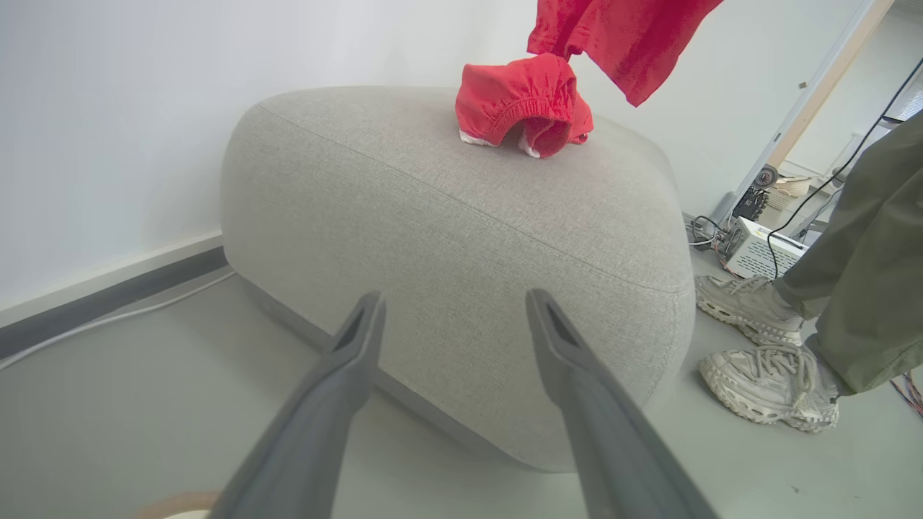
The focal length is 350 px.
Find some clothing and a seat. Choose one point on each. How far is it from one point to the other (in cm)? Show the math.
Clothing: at (523, 101), depth ≈ 32.4 cm
Seat: at (447, 217), depth ≈ 31.9 cm
Gap in the image plane ≈ 12.8 cm
Depth gap = 32.4 - 31.9 = 0.5 cm
Total distance = sqrt(gap in the image plane^2 + depth gap^2) = sqrt(12.8^2 + 0.5^2) = 12.8 cm
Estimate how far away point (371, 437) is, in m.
0.460
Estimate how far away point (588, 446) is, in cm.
6.6
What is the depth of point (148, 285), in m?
0.530
